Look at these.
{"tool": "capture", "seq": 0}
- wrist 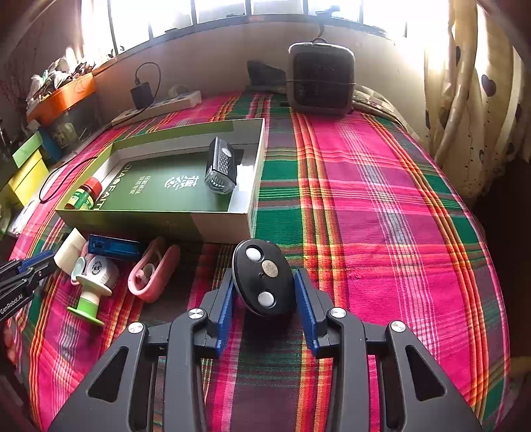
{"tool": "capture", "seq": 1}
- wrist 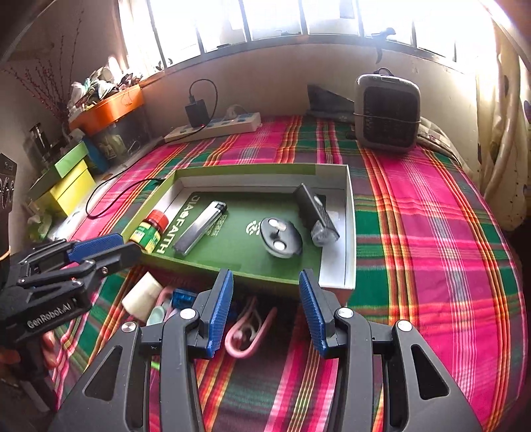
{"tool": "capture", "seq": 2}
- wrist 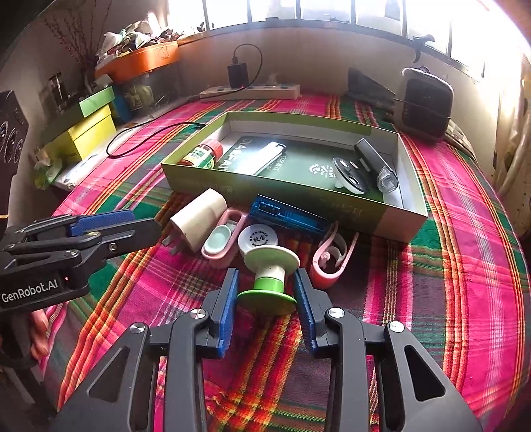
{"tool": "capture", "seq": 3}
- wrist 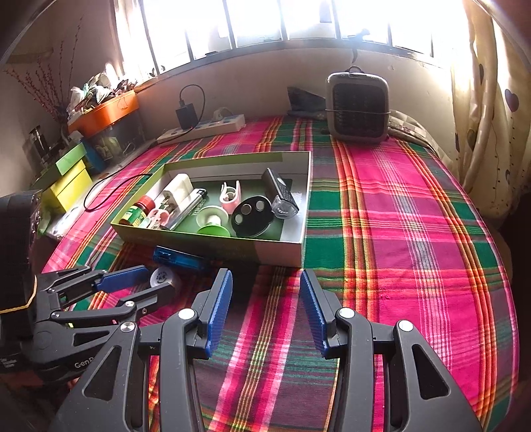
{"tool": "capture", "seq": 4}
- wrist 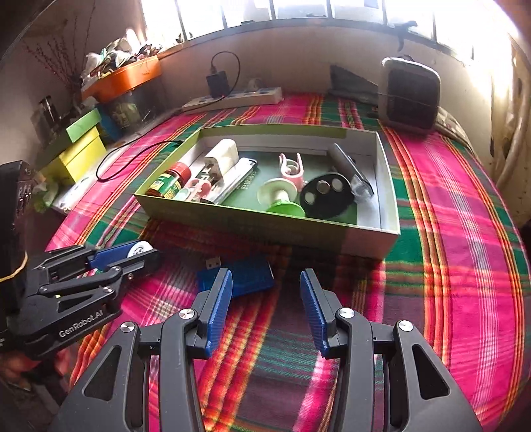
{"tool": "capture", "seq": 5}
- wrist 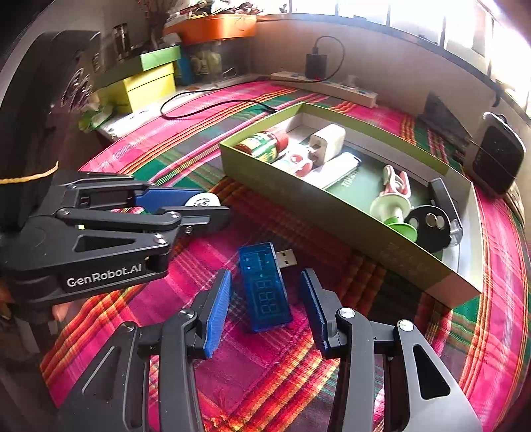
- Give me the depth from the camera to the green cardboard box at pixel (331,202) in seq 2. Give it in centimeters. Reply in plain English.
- The depth is 14.1 cm.
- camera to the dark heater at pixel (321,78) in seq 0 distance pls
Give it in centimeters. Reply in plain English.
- I'd estimate 26.0 cm.
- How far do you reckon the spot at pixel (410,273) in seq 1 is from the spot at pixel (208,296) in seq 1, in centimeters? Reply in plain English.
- Somewhere around 17.0 cm.
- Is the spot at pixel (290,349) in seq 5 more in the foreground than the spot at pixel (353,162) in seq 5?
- Yes.
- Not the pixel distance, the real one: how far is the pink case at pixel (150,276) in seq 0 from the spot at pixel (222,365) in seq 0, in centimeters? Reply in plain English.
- That's roughly 7.7 cm.
